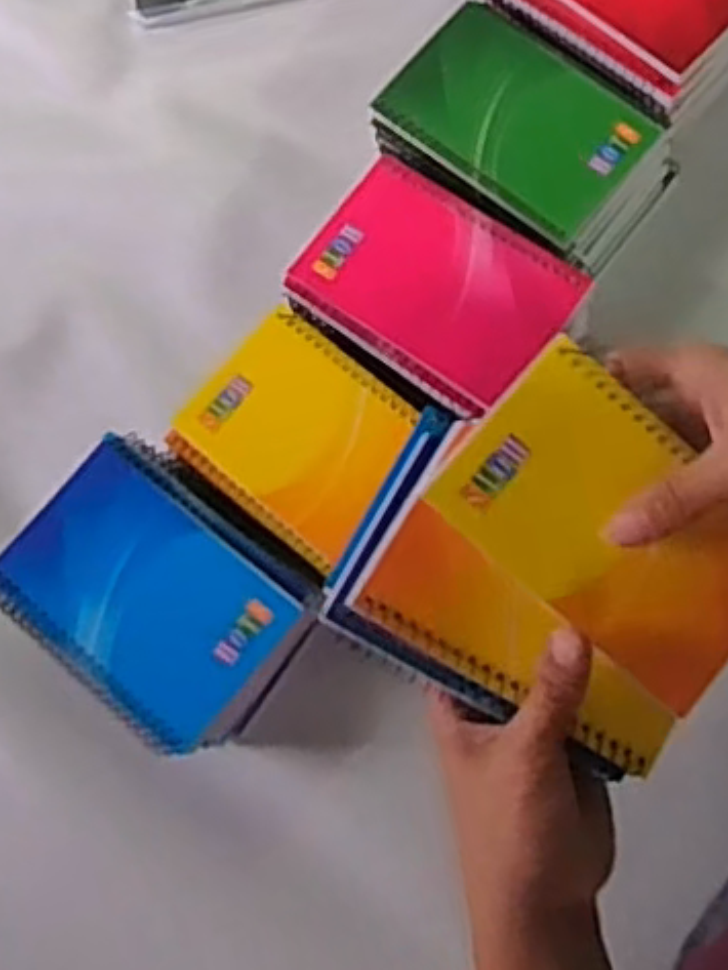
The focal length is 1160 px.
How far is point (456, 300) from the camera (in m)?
0.57
